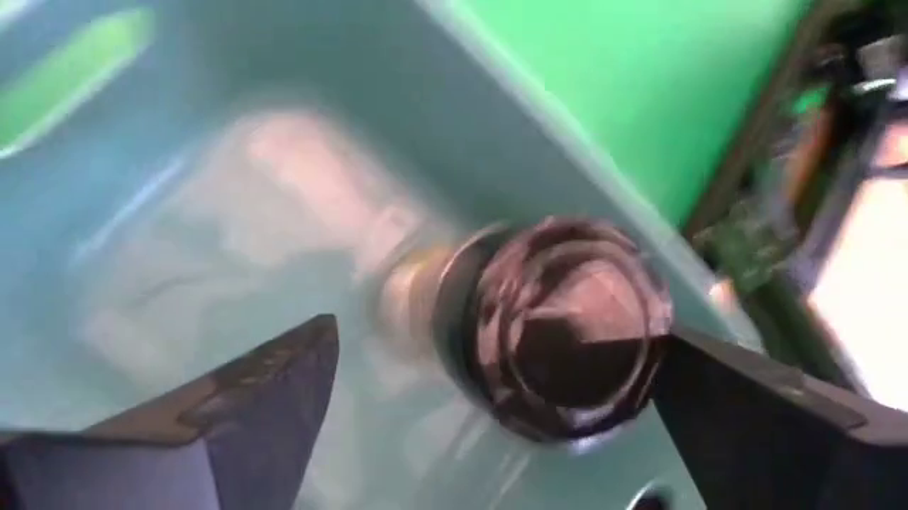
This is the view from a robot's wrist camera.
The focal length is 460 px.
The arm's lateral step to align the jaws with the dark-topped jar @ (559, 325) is 1.0 centimetres right.
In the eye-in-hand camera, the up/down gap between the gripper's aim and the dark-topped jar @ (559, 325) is 1.3 centimetres up.
